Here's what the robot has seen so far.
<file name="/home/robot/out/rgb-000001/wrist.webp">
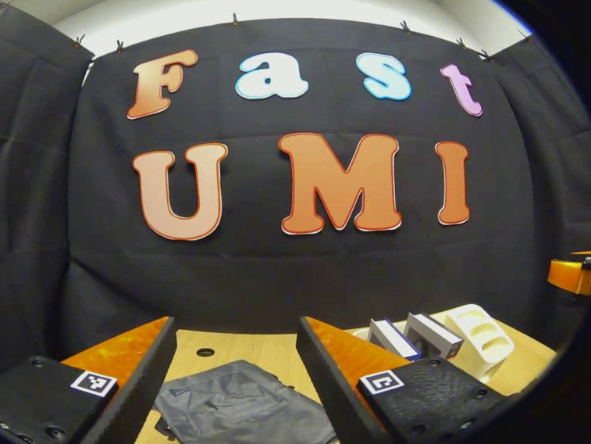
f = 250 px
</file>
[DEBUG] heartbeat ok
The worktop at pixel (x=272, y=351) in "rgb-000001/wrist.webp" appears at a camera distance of 684 mm.
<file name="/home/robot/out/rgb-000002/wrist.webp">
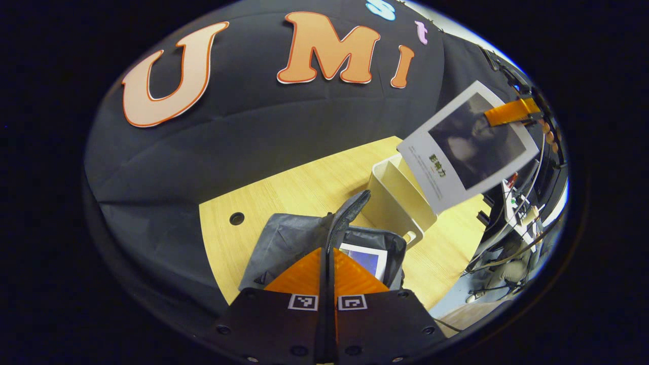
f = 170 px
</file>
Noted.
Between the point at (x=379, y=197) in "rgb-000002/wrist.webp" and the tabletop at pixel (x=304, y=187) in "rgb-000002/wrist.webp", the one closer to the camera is the point at (x=379, y=197) in "rgb-000002/wrist.webp".
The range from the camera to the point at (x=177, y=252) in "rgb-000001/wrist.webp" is 704 mm.
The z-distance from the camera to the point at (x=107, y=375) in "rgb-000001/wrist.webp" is 58 mm.
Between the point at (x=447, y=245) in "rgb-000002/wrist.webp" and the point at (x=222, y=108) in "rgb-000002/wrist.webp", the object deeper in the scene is the point at (x=447, y=245) in "rgb-000002/wrist.webp".
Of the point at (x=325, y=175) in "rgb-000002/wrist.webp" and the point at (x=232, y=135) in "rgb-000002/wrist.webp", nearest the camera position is the point at (x=232, y=135) in "rgb-000002/wrist.webp".
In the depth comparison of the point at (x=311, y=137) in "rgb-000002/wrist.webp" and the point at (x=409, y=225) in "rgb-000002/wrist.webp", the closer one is the point at (x=409, y=225) in "rgb-000002/wrist.webp".
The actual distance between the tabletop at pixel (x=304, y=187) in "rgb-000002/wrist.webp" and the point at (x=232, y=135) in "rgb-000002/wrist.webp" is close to 334 mm.
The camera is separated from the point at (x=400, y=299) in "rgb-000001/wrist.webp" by 770 mm.
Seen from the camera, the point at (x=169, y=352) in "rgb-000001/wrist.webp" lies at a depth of 111 mm.
